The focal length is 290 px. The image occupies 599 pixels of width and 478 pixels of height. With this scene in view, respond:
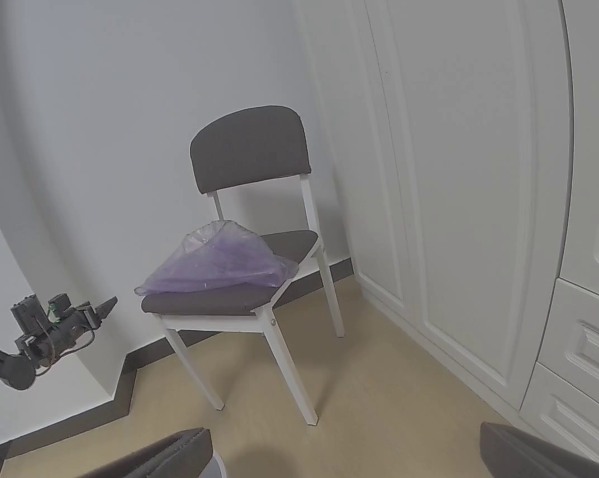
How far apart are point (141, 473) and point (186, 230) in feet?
3.772

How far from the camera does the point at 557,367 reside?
0.336 m

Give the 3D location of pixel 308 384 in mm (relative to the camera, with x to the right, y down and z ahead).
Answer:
(21, 455, 836)

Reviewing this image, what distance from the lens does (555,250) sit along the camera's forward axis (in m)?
0.319

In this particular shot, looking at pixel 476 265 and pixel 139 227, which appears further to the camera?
pixel 139 227

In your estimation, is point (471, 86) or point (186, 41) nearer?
point (471, 86)

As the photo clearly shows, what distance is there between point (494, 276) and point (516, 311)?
0.252 ft

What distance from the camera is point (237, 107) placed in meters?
1.073

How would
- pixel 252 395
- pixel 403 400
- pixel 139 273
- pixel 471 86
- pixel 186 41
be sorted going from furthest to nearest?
pixel 139 273
pixel 186 41
pixel 252 395
pixel 403 400
pixel 471 86

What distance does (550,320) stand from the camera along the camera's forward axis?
1.130 feet

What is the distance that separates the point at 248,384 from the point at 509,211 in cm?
91.5

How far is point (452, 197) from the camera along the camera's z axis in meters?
0.507

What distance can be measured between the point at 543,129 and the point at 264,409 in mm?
937

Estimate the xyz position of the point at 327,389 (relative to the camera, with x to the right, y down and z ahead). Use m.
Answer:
(0.079, 0.454, 0.797)

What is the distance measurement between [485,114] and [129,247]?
3.872ft

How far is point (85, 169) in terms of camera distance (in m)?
0.946

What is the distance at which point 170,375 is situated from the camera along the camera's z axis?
1062mm

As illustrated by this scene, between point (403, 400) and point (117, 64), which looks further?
point (117, 64)

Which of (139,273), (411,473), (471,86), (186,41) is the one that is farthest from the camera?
(139,273)

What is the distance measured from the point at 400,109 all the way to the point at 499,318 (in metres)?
0.473

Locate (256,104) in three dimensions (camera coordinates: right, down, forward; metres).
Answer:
(-0.173, -0.519, 1.090)

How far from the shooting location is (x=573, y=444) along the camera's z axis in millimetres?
302

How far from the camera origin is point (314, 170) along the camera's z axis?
1224mm
